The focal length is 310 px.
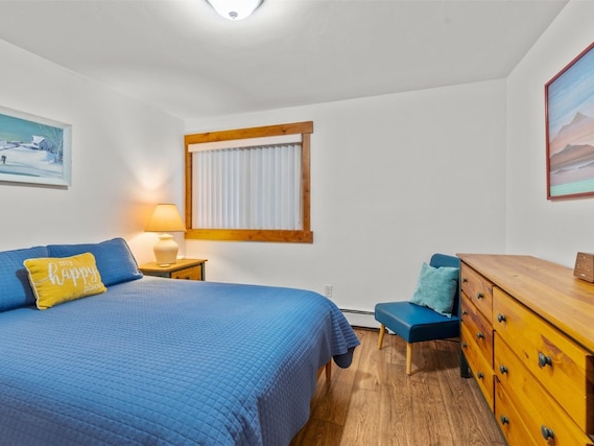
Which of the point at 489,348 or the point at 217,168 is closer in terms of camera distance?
the point at 489,348

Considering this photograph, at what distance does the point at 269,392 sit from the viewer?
112cm

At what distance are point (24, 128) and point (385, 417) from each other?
3106 mm

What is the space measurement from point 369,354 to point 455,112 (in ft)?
7.64

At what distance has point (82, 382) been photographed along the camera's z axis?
0.98m

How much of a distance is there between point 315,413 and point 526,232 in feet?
6.55

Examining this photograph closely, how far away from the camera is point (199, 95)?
9.98 feet

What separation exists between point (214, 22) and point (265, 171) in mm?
1782

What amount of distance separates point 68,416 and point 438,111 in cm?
330

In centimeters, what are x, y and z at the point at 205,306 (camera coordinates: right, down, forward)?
(-54, 49, 177)

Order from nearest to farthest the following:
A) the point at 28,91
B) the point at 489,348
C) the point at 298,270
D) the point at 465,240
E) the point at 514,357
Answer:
the point at 514,357, the point at 489,348, the point at 28,91, the point at 465,240, the point at 298,270

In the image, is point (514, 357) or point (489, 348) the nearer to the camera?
point (514, 357)

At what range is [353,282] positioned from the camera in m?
3.24

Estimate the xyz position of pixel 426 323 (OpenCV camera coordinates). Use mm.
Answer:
(950, 740, 2286)

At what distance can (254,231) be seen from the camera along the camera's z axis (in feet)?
11.7

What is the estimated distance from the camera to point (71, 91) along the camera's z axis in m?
2.48

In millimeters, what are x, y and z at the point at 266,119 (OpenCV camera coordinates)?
(-354, -1188, 3500)

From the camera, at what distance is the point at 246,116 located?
358 centimetres

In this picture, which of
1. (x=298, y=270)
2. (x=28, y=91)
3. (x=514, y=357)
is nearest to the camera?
(x=514, y=357)

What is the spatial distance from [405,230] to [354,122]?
4.00 ft

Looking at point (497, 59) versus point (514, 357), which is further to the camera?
point (497, 59)

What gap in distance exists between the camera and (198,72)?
255 cm

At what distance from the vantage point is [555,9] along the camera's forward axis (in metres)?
1.82
